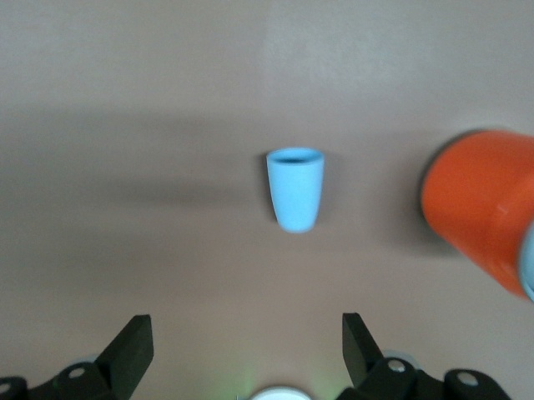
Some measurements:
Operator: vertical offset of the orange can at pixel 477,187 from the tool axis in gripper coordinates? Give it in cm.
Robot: It's 5.0 centimetres up.
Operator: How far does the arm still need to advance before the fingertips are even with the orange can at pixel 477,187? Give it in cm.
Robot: 21.8 centimetres more.
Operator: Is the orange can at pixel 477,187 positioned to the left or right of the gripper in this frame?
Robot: Right, I think.
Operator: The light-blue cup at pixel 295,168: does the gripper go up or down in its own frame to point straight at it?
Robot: It's up in the gripper's frame.
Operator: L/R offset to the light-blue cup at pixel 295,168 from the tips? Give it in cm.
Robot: Looks like 4.7 centimetres to the right.
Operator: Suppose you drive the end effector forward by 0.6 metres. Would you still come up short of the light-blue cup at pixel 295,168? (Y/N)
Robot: N
